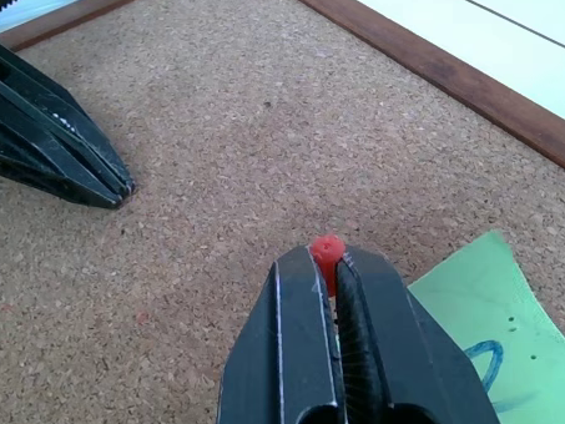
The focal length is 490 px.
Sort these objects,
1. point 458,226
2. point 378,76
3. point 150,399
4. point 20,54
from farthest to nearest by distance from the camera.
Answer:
1. point 20,54
2. point 378,76
3. point 458,226
4. point 150,399

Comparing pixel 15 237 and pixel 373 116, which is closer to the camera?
pixel 15 237

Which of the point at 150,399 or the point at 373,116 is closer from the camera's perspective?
the point at 150,399

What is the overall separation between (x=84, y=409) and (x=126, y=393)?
12mm

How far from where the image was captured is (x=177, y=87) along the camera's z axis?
0.694ft

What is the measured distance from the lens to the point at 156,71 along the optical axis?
220 millimetres

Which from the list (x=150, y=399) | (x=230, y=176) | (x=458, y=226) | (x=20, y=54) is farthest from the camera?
(x=20, y=54)

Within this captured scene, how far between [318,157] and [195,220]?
5.0cm

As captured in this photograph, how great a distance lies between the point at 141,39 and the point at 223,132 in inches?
3.22

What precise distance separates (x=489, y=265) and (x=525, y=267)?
11mm

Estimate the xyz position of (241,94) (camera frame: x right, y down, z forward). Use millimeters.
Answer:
(-17, -48, 206)

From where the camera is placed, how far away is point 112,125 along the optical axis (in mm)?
199

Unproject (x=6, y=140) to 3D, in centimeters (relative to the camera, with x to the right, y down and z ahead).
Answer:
(-9.0, -2.3, 15.8)

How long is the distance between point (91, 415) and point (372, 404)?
9.5cm

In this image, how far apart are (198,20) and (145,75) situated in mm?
45

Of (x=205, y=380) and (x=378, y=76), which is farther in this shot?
(x=378, y=76)

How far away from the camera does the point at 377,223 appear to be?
0.522ft

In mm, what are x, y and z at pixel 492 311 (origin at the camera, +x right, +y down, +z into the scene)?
(58, 27, 135)

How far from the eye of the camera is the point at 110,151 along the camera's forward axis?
0.171 m

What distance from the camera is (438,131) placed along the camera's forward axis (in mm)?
183

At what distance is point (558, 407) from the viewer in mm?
118

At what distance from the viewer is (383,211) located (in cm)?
16.2

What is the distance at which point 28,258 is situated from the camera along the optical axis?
0.525ft
